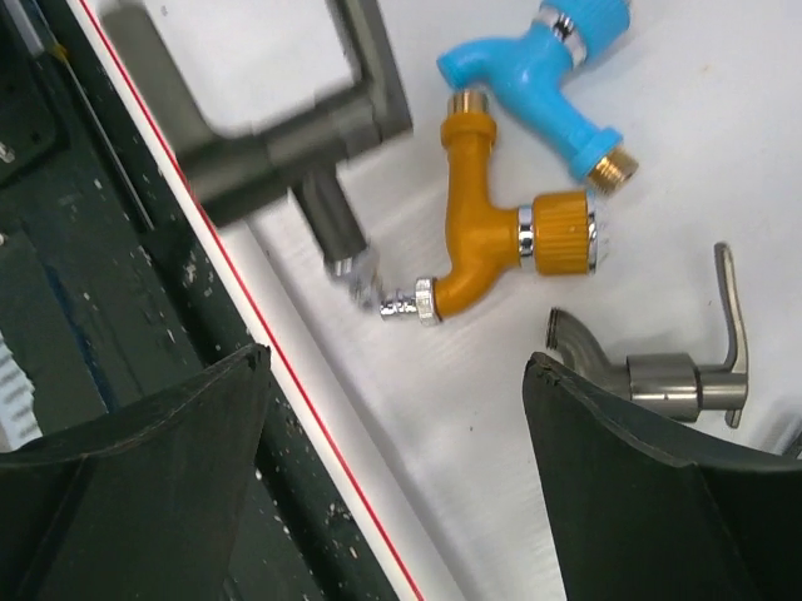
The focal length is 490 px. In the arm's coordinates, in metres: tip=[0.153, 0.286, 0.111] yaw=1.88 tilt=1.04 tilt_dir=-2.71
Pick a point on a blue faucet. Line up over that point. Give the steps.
Blue faucet: pixel (524, 69)
Going straight down, the gripper lands at: (436, 366)
Gap right in the picture ≈ 0.046 m
Gap up in the picture ≈ 0.137 m
Picture right, in the arm's axes = (cos(yaw), sin(yaw)) = (cos(1.88), sin(1.88)) = (-0.304, 0.953)
Picture up, in the arm's axes = (-sin(yaw), cos(yaw)) = (-0.953, -0.304)
Move = gap right × picture right + gap up × picture up = 0.046 × (-0.304, 0.953) + 0.137 × (-0.953, -0.304) = (-0.145, 0.002) m
Goal = tip + move = (0.153, 0.286) + (-0.145, 0.002) = (0.008, 0.288) m
Length of the move = √((-0.145)² + 0.002²) = 0.145 m
Lined up before moving (within 0.02 m)? 0.145 ≥ 0.02, so no
